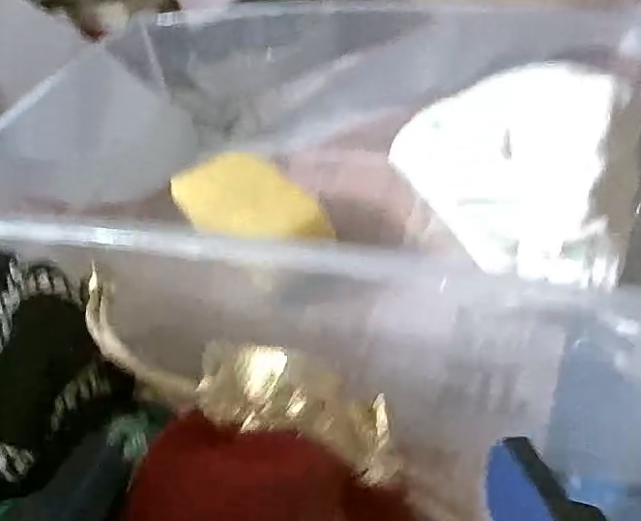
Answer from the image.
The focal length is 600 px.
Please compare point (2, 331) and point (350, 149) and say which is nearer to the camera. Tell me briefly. Going with point (2, 331).
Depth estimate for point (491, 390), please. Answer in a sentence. It's about 13.2 cm away.
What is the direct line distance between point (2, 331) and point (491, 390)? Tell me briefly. About 12.9 cm apart.
